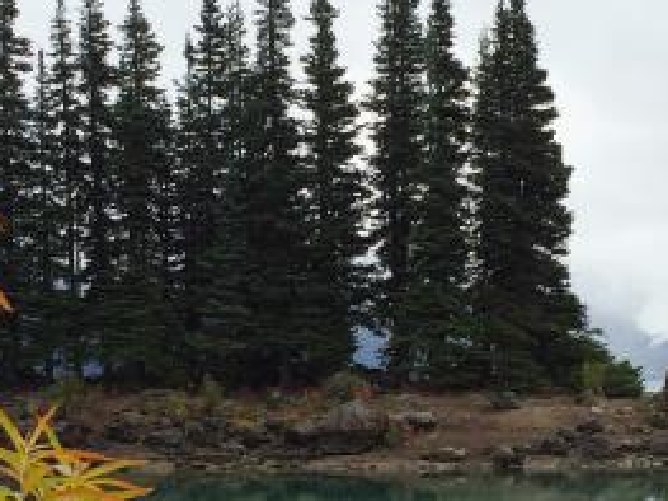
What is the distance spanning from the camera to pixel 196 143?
38536mm

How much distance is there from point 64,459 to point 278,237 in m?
34.1

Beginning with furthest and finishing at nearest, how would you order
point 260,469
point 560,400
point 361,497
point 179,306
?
point 179,306, point 560,400, point 260,469, point 361,497

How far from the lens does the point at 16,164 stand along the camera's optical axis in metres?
37.3

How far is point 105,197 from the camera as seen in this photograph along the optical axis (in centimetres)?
3780

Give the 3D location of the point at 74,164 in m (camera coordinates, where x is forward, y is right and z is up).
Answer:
(38.43, -9.62, 3.20)

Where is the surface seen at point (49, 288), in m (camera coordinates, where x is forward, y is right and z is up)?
(36.53, -10.10, -1.44)

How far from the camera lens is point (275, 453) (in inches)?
989

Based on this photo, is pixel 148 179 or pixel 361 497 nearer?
pixel 361 497

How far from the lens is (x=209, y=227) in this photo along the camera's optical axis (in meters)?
38.2

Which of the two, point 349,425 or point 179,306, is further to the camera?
point 179,306

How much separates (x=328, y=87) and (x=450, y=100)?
4.65 meters

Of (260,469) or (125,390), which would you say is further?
(125,390)

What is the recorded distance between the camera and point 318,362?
33.2m

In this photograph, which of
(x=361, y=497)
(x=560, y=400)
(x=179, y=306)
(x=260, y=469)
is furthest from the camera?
(x=179, y=306)

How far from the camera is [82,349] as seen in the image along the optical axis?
115 ft

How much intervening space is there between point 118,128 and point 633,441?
22735 mm

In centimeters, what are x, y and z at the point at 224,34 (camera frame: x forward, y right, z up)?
(4113, -432, 881)

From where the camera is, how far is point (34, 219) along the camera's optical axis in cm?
3694

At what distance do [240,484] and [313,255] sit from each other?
14071 millimetres

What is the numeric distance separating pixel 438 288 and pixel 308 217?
6.26 m

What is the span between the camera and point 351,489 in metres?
20.1

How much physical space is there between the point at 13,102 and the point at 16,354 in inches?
372
